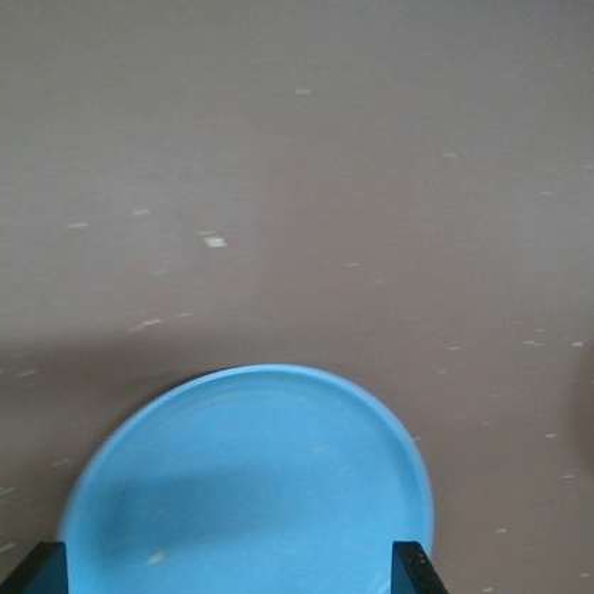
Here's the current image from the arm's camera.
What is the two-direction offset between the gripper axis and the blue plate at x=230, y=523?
Left: 0.9 centimetres, down: 4.6 centimetres

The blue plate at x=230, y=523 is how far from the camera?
Around 29.9 centimetres

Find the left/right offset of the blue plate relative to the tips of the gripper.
Left: 0.9 centimetres

